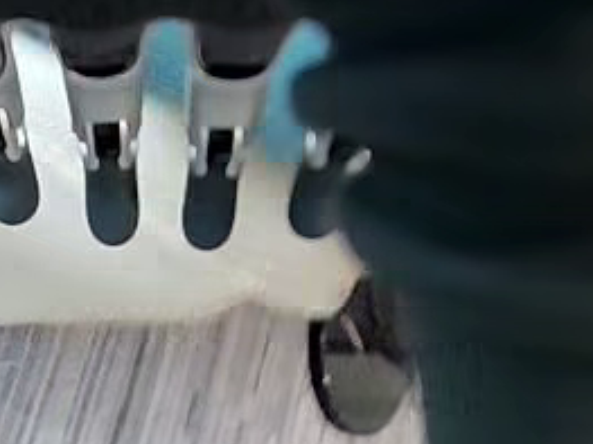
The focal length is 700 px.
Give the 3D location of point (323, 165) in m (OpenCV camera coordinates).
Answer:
(0.005, -0.010, 0.137)

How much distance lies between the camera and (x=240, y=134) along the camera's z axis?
0.478 feet

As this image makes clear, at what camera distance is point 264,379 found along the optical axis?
115.3 centimetres

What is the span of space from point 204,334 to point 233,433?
0.17 meters

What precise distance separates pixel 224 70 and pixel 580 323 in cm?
8.9

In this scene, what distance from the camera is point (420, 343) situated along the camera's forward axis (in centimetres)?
6.3

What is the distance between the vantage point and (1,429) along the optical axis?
764 mm

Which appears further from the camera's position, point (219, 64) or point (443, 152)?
point (219, 64)

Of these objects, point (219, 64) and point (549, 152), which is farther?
point (219, 64)

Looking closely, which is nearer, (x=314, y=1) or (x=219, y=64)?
(x=314, y=1)

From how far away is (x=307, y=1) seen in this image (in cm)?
6.3

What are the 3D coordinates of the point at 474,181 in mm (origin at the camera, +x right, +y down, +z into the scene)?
(13, -3, 56)

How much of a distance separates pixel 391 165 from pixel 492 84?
0.040 feet

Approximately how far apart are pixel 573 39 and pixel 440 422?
0.03 m

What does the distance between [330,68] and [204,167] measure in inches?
3.62

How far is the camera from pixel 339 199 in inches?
2.88

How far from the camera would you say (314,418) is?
1264 mm

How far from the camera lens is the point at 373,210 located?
0.217 ft

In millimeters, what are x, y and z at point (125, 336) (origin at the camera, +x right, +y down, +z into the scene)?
(-229, 153, 923)

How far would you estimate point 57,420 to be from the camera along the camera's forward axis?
0.82m

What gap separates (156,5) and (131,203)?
100 millimetres
